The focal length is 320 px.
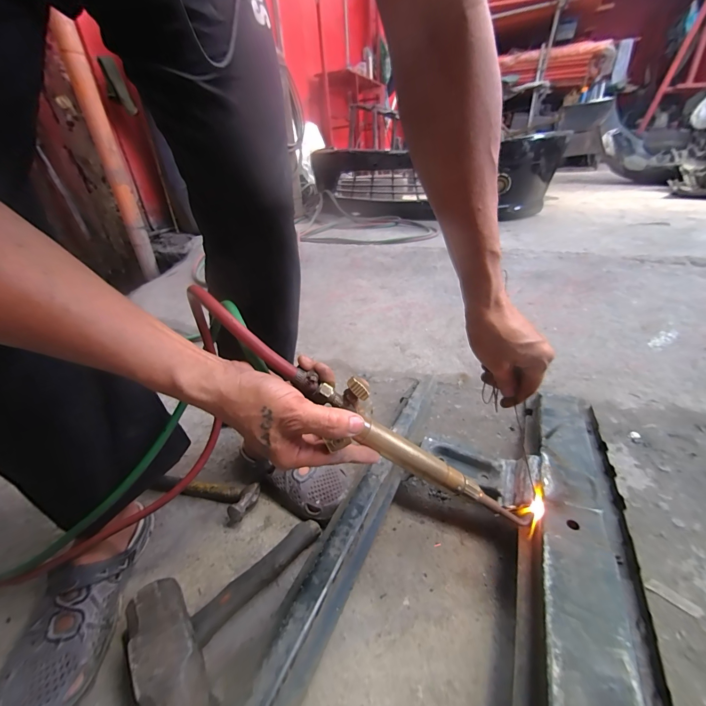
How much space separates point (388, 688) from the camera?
35.9 cm

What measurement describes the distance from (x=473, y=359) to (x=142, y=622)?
2.588 feet

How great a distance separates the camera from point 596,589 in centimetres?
33.0

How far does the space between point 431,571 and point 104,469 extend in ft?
1.537

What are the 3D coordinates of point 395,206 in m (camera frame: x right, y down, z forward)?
(0.250, -0.868, 1.891)

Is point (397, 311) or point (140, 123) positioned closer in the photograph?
point (397, 311)

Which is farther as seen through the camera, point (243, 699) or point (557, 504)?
point (557, 504)

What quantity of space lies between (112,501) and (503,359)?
52.5 cm

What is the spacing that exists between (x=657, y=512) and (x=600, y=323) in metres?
0.542

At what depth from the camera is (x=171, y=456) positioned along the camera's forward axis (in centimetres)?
48.8

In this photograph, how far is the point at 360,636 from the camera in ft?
1.313

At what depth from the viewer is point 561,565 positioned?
35.5 cm

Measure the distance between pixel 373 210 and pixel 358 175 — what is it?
218 millimetres

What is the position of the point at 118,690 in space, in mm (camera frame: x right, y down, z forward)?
(-273, 394, 371)

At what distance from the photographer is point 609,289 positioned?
0.971 metres

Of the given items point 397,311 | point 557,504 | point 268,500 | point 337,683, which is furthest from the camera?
point 397,311

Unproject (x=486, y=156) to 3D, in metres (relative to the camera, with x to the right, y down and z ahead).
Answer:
(0.119, -0.174, 0.282)

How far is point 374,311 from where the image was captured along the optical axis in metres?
1.069

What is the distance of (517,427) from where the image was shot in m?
0.680

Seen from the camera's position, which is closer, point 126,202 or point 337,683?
point 337,683

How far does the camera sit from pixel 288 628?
34.6 cm

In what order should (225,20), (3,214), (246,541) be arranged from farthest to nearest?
(246,541) → (225,20) → (3,214)

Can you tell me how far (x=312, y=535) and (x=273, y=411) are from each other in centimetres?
33.7
